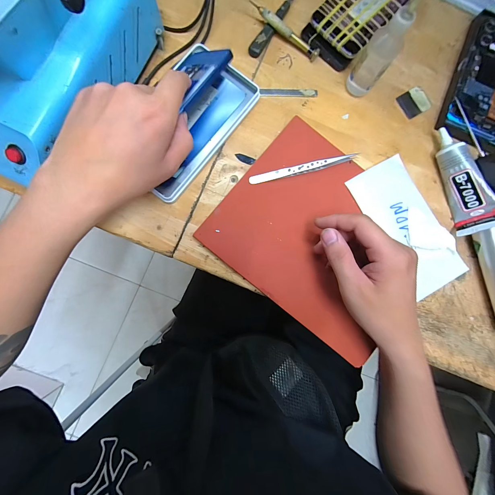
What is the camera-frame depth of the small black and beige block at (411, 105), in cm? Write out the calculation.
Edges: (400, 109), (426, 95)
Real size parallel to the image plane ≈ 4.0 cm
Size in pixels = √((426 - 400)² + (109 - 95)²) = 30 px
Focal length ≈ 240 px
Depth = focal length · real size / size in pixels = 240 · 4.0 / 30 = 32.0 cm
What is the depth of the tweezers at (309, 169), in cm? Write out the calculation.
Edges: (248, 181), (356, 156)
Real size parallel to the image plane ≈ 13.4 cm
Size in pixels = √((356 - 248)² + (181 - 156)²) = 111 px
Depth = focal length · real size / size in pixels = 240 · 13.4 / 111 = 29.0 cm
